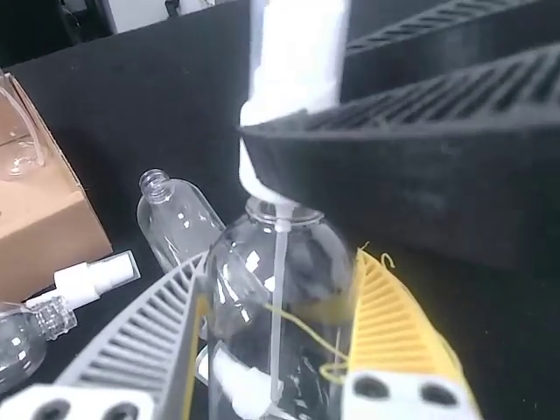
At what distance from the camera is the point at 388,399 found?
73 mm

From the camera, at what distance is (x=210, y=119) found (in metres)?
0.365

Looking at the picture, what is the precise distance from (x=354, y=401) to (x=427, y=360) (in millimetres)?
21

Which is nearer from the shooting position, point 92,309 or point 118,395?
point 118,395

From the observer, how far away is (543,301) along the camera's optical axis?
0.231 metres

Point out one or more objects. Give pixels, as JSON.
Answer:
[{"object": "clear bottle", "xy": [311, 263]}]

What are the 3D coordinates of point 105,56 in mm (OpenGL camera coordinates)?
(-187, 168, -456)

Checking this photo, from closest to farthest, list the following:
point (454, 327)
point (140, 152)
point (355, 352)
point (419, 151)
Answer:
1. point (419, 151)
2. point (355, 352)
3. point (454, 327)
4. point (140, 152)

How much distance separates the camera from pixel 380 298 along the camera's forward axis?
0.104 metres

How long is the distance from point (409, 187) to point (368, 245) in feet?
0.666

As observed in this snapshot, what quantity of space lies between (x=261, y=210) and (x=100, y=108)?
0.332 m

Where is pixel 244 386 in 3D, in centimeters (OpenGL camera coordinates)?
(-0.7, -5.1, -11.1)

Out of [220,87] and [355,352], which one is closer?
[355,352]

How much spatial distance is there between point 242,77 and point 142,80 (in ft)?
0.345

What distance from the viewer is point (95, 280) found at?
21.2cm

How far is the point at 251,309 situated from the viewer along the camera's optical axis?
10.5 cm

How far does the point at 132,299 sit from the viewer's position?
0.239 m

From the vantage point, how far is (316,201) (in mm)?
85
